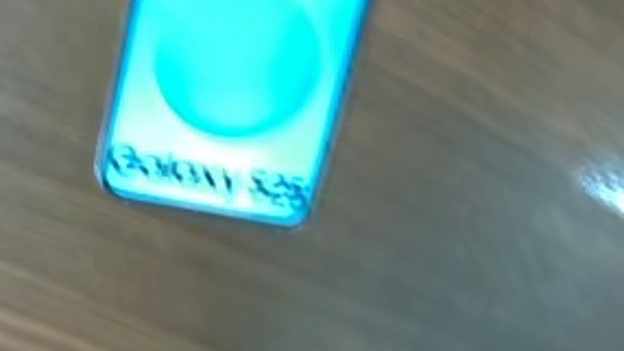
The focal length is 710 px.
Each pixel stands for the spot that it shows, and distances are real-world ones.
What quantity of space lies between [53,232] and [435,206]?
0.430 ft

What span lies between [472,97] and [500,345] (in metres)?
0.104

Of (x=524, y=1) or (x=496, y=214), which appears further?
(x=496, y=214)

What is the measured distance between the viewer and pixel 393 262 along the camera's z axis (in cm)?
26.0

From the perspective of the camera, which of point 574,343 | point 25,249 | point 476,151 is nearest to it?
point 25,249

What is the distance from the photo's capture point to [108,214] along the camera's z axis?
0.232 m

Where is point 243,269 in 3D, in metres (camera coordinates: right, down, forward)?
(-0.024, 0.033, 0.249)

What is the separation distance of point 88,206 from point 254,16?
0.269 ft

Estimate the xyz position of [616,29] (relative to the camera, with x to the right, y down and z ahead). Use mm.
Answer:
(106, -51, 246)

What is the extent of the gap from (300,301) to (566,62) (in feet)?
0.416

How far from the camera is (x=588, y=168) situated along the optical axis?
0.864ft

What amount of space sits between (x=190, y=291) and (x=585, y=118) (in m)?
0.154

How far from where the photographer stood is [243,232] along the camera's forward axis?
0.801ft

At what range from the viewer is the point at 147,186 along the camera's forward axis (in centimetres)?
22.7

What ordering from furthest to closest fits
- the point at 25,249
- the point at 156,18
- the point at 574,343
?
the point at 574,343
the point at 25,249
the point at 156,18

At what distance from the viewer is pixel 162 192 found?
22.9 cm

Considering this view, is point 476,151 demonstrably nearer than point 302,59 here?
No

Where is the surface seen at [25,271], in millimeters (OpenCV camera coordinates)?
(-95, 32, 234)

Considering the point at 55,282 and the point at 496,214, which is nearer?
the point at 55,282

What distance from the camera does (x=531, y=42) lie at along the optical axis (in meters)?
0.242

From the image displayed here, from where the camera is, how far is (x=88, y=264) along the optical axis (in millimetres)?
237

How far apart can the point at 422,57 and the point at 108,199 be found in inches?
4.47

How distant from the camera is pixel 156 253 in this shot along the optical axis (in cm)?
24.1
